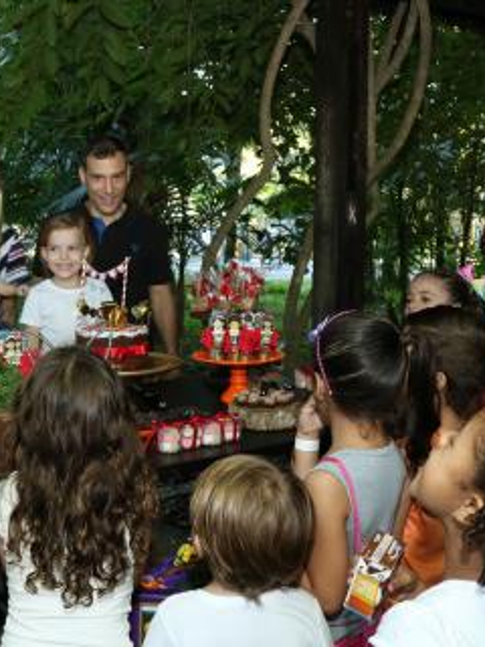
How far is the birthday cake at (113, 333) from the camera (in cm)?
320.7
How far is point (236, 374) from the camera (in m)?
3.425
